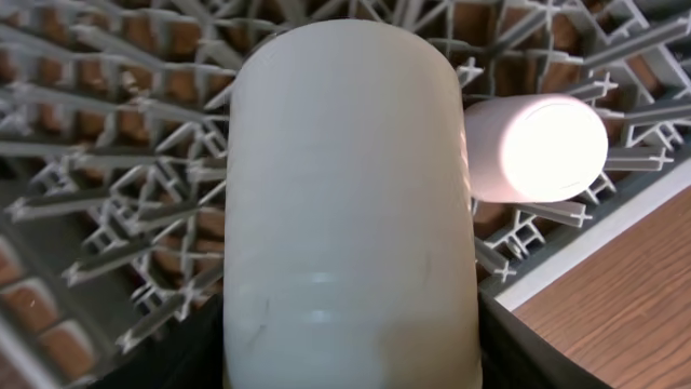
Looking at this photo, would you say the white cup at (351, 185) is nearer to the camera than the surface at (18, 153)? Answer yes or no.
yes
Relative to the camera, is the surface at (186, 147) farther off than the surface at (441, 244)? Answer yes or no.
yes
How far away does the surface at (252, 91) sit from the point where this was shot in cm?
Approximately 8.8 cm.
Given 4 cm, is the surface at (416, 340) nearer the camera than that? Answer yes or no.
no
